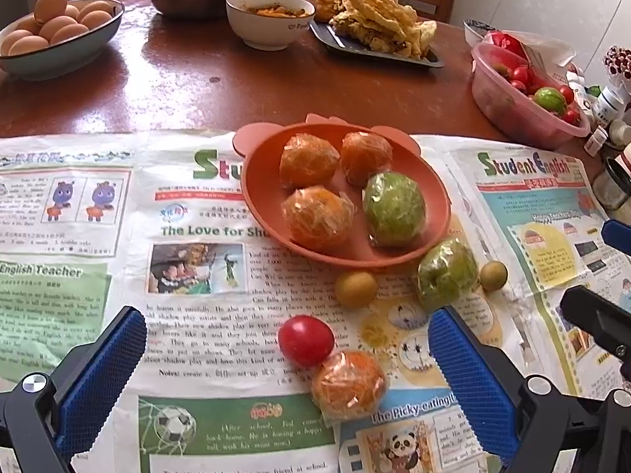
<question>Roughly how far is the small yellow fruit at (x=357, y=288) from the orange plate at (x=258, y=141) in the actual scene? Report lengths in cm. Answer in JSON.</question>
<answer>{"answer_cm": 13.0}</answer>
<question>which one is more distant the newspaper at (x=18, y=244) or the green fruit at (x=546, y=98)
Answer in JSON.</question>
<answer>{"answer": "green fruit"}</answer>
<question>How wide does the red tomato at (x=306, y=339) measure? Report lengths in cm. Answer in JSON.</question>
<answer>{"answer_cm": 2.9}</answer>
<question>Estimate the small yellow fruit at (x=357, y=288)'s real width, not how big it looks in the image. Report lengths in cm. Answer in JSON.</question>
<answer>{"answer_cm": 2.5}</answer>
